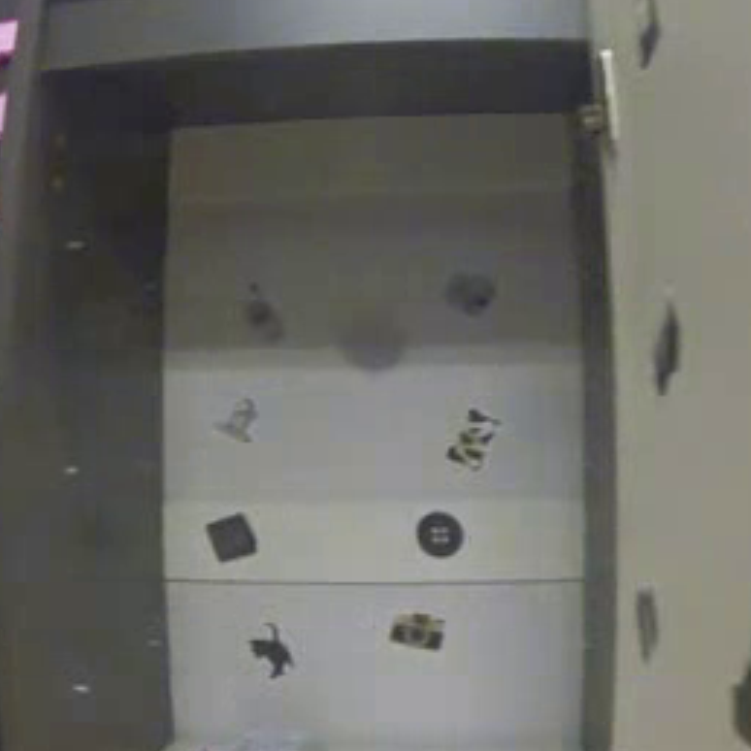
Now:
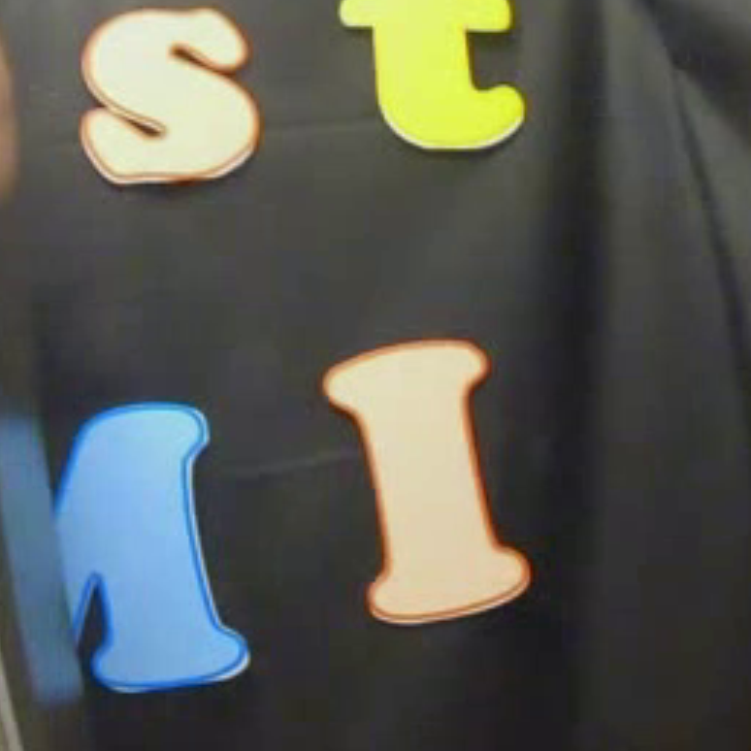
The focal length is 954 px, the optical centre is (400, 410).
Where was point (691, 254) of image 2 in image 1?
out of view
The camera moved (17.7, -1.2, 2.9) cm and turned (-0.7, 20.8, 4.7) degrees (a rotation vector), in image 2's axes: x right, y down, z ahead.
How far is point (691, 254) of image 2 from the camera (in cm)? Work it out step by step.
In image 1: out of view, so can't triangulate
Depth: about 89.3 cm
